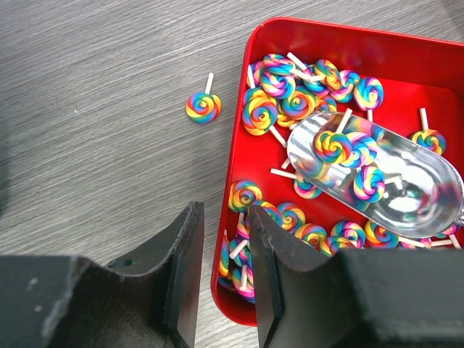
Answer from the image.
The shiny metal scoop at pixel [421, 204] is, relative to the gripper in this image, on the right.
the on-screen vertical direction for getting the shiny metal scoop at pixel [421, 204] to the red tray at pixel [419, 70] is up
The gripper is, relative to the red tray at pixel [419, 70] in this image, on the left.
